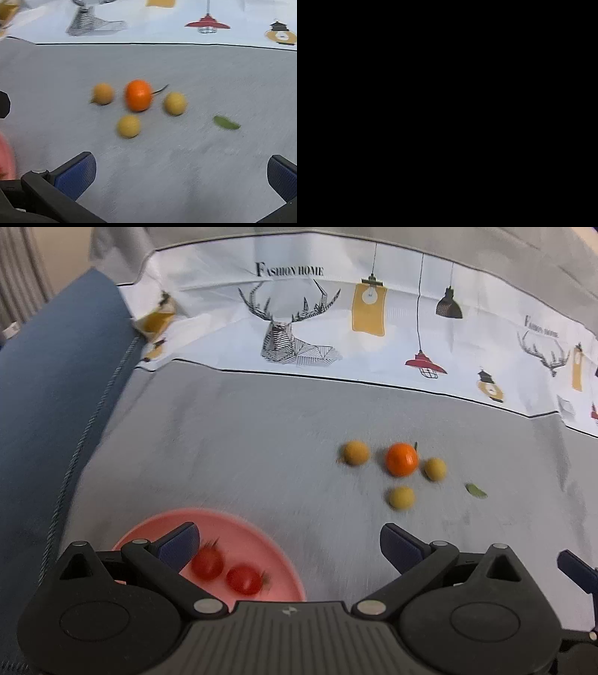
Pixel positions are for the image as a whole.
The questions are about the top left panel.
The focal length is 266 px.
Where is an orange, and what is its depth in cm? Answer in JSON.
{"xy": [138, 95], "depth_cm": 32.2}
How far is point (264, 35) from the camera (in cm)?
45.8
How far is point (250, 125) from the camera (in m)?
0.310
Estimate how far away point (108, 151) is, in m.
0.288
